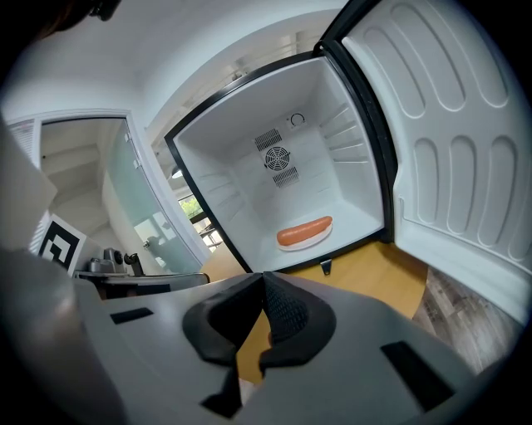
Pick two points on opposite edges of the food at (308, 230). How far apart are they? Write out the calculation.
Actual size: about 16.4 cm
Endpoints: (278, 240), (331, 223)
Size in pixels = sqrt((331 - 278)^2 + (240 - 223)^2) = 56 px
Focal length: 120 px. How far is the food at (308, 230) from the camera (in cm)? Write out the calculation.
Depth = focal length * actual size / size in pixels = 120 * 16.4 / 56 = 35.1 cm
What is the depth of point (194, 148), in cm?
27.7
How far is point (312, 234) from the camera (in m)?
0.348
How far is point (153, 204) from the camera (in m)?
1.026
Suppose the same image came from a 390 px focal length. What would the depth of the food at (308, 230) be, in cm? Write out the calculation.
Depth = focal length * actual size / size in pixels = 390 * 16.4 / 56 = 114.2 cm
